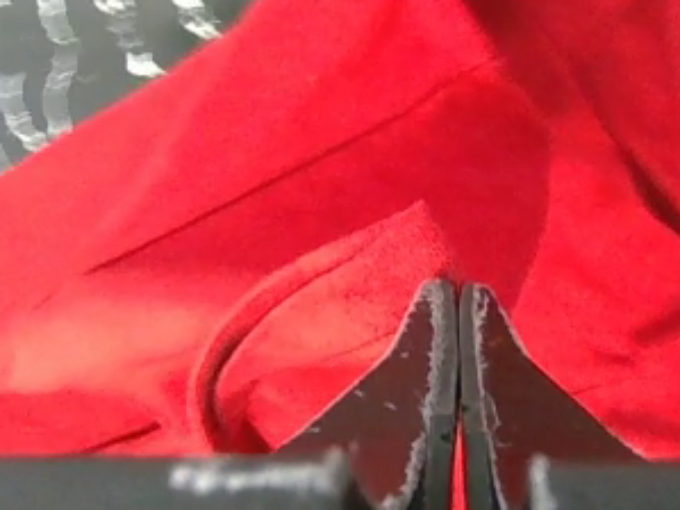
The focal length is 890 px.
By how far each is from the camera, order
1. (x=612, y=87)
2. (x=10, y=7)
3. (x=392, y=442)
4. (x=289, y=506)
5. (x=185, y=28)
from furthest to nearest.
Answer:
1. (x=10, y=7)
2. (x=185, y=28)
3. (x=612, y=87)
4. (x=392, y=442)
5. (x=289, y=506)

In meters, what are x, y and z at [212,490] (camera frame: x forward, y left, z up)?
(0.036, 0.005, -0.009)

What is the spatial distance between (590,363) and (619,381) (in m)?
0.01

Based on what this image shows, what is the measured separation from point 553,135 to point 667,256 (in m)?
0.05

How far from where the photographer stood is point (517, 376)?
0.10 metres

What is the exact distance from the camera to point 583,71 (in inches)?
10.66

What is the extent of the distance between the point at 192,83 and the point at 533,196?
0.14 m

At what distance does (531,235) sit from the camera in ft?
0.96

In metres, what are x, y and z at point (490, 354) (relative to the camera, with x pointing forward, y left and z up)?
(0.109, -0.018, -0.012)

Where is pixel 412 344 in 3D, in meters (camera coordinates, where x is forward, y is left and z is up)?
(0.113, -0.009, -0.011)

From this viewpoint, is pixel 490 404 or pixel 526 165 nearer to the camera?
pixel 490 404

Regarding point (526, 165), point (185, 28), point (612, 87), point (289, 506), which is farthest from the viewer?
point (185, 28)

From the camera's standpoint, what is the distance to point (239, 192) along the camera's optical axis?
1.121 feet

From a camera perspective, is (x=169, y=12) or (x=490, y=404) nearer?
(x=490, y=404)

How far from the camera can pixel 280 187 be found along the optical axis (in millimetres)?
333

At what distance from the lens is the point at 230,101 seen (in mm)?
338

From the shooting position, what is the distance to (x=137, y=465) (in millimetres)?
37

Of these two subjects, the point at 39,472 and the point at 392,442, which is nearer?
the point at 39,472

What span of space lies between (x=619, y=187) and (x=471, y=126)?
0.181 feet

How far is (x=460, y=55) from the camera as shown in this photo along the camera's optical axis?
0.951ft

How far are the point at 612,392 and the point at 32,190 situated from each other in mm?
265

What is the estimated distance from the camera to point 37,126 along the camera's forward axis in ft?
1.33

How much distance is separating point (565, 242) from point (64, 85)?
0.748 feet
